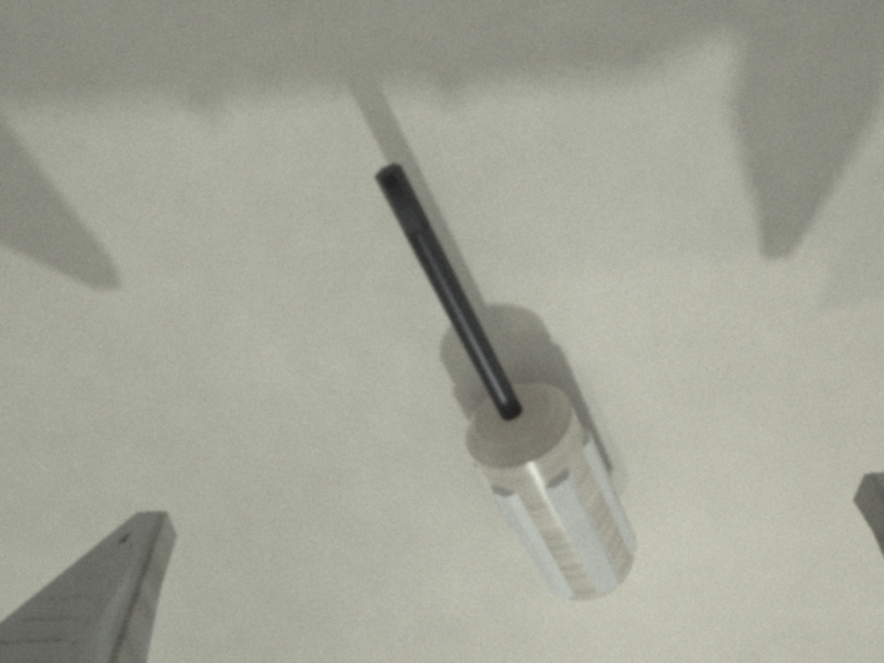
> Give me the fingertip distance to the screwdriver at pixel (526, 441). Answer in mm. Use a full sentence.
Right now, the screwdriver at pixel (526, 441) is 13 mm from the gripper tips.
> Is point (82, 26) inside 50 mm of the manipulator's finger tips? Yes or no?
No
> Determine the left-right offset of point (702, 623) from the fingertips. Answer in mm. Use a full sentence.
The off-center distance of point (702, 623) from the gripper centerline is 59 mm to the right.
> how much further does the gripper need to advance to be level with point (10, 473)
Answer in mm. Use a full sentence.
In the pointing direction, the distance still to close between the jaws and point (10, 473) is 33 mm.
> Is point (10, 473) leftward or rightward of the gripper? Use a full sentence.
To reach point (10, 473), the hand has to go left.
